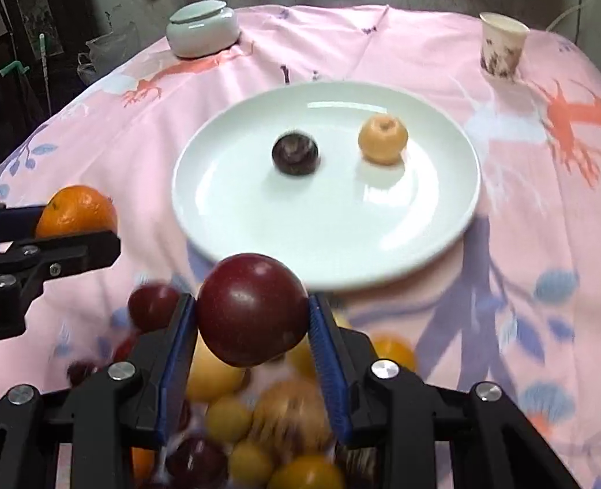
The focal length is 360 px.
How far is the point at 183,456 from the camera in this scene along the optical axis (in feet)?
0.512

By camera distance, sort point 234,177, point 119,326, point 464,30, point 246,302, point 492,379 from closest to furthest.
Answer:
1. point 246,302
2. point 492,379
3. point 119,326
4. point 234,177
5. point 464,30

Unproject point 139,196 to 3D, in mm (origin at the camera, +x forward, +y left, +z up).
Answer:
(318, 156, 46)

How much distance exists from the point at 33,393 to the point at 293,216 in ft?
0.767

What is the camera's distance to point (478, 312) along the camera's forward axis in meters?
0.210

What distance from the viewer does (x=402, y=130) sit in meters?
0.288

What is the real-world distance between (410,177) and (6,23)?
2192 mm

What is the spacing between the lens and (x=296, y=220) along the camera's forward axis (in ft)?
0.901

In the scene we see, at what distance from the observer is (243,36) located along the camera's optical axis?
0.570 metres

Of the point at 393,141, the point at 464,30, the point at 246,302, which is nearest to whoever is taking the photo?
the point at 246,302

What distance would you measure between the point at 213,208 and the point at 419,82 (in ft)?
1.040

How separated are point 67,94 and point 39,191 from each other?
1459mm

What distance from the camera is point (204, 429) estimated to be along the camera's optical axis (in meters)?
0.180

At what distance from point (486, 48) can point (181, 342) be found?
1.623 ft

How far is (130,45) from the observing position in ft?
3.284

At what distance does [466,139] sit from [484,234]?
0.277 ft

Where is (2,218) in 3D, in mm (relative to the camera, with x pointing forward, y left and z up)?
(132, 150, 10)

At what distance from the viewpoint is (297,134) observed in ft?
1.001

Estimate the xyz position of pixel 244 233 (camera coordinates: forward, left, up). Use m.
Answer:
(0.271, 0.043, 0.008)

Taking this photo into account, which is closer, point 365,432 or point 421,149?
point 365,432

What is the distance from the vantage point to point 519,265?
0.743 feet

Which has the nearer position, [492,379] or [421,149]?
[492,379]

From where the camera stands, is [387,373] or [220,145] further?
[220,145]
